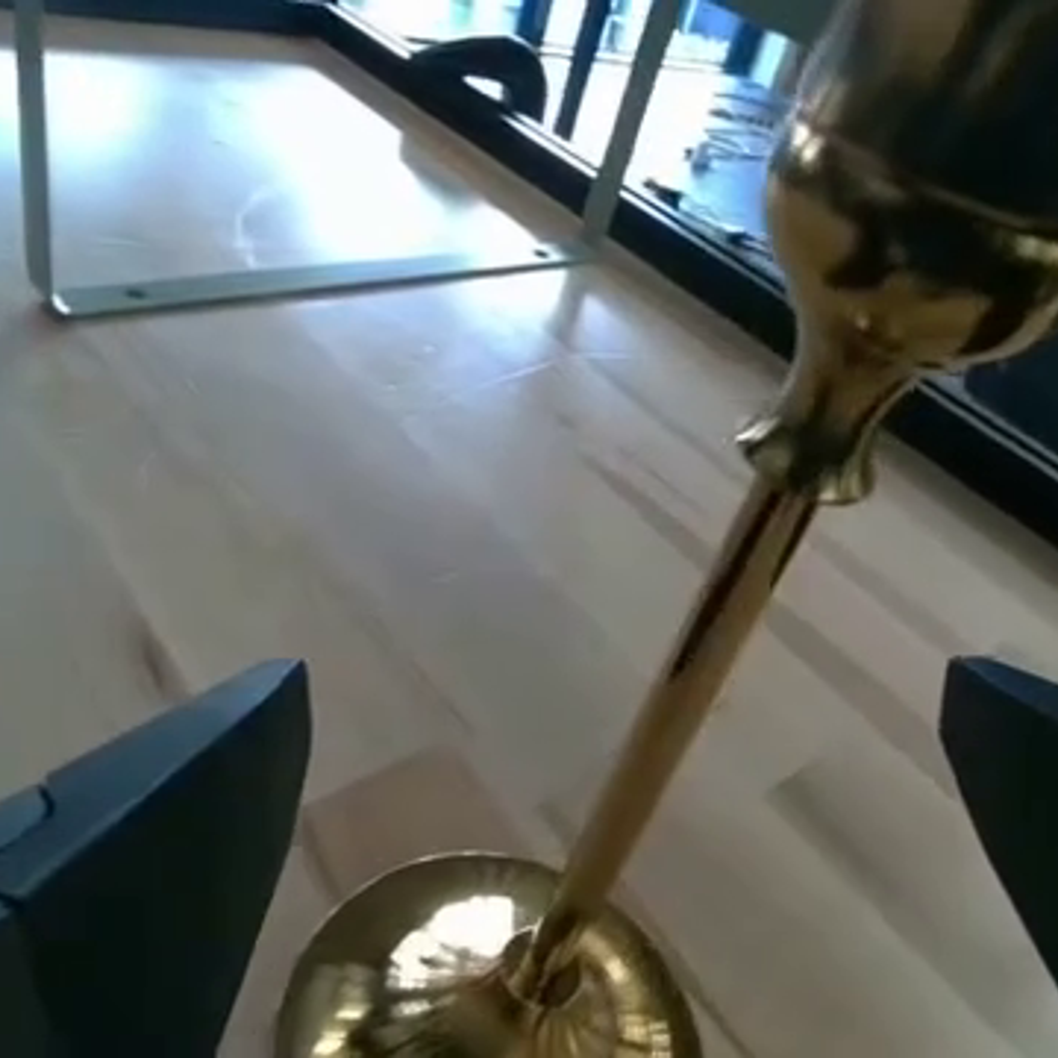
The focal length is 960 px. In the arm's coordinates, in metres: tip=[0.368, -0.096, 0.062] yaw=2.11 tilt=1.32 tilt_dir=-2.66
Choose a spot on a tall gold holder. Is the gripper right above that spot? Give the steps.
Tall gold holder: at (997, 116)
Spot straight below the gripper: (517, 1026)
Error right in the image ~ -0.003 m
Error up in the image ~ -0.026 m, ignoring height (the point only appears above the landing spot because of the viewpoint)
Image right, in the arm's axes = (cos(yaw), sin(yaw)) = (cos(2.11), sin(2.11)) = (-0.513, 0.858)
Image up, in the arm's axes = (-sin(yaw), cos(yaw)) = (-0.858, -0.513)
Move = error right * image right + error up * image up = -0.003 * (-0.513, 0.858) + (-0.026) * (-0.858, -0.513) = (0.024, 0.011) m
Target = tip + move = (0.368, -0.096) + (0.024, 0.011) = (0.392, -0.085) m
Distance to move = sqrt(0.024**2 + 0.011**2) = 0.026 m
Lined up (within 0.02 m)? 0.026 >= 0.02, so no
